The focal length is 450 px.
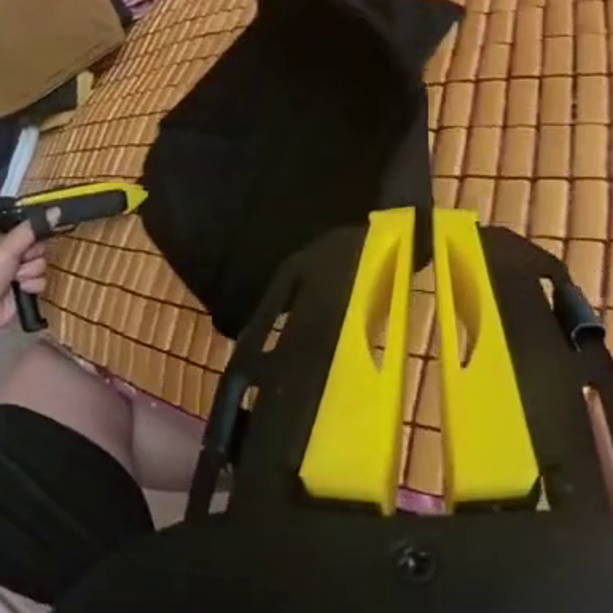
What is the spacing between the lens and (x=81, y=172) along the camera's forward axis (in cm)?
54.9

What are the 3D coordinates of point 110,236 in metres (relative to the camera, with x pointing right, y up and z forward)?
(-0.212, 0.066, 0.463)

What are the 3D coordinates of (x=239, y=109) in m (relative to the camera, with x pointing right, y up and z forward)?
(-0.068, 0.178, 0.391)

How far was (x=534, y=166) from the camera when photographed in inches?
9.46

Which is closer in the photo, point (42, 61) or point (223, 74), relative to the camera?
point (223, 74)

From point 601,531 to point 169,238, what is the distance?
1.313 ft

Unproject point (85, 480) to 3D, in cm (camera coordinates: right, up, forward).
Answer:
(-21.0, -16.5, 39.3)

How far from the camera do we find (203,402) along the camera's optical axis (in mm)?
345

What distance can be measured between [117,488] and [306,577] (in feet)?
1.45

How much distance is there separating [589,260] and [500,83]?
0.470ft

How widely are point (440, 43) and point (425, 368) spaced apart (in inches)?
9.68

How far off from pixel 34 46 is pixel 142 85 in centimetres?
21.9

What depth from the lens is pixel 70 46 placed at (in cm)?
55.0

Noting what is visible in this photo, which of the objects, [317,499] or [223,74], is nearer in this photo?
[317,499]

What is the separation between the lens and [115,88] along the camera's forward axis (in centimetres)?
57.3

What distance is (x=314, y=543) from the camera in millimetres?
55

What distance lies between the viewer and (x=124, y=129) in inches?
20.00

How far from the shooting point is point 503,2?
27.2cm

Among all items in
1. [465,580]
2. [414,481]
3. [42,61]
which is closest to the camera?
[465,580]

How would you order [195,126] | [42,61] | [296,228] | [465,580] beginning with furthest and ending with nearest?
[42,61] > [195,126] > [296,228] > [465,580]

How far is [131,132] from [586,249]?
496mm

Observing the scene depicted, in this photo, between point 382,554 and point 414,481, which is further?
point 414,481

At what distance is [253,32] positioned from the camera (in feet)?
1.33
